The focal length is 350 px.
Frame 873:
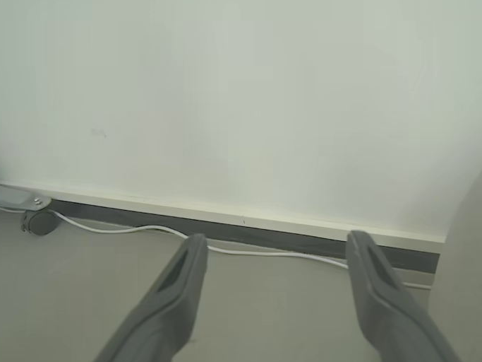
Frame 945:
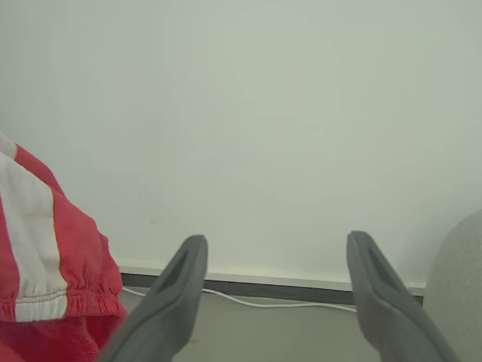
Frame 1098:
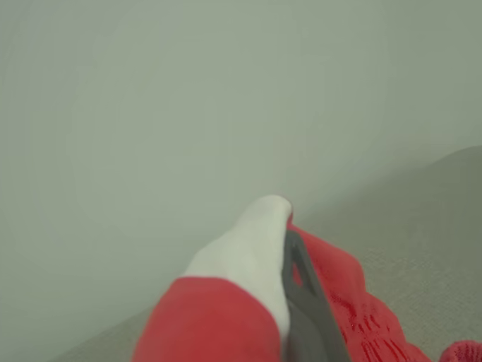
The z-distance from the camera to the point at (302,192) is 583 millimeters.
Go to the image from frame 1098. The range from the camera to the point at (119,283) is 458 millimeters.
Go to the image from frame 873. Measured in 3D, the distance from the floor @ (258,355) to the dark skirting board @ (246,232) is 234 millimeters.
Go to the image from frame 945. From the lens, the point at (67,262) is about 217 millimeters away.
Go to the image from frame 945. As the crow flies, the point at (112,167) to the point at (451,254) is 672 millimeters.
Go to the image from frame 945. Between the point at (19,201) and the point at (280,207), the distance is 536 millimeters.
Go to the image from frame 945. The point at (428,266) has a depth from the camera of 651 millimeters.
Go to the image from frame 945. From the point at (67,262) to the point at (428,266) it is 655 millimeters.
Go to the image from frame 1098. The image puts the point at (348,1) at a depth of 528 millimeters.
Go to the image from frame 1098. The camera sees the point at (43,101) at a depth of 364 millimeters.
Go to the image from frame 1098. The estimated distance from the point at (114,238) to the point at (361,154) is 448 millimeters.
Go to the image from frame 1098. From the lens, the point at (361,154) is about 642 millimeters away.
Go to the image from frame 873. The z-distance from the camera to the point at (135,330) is 74 millimeters.
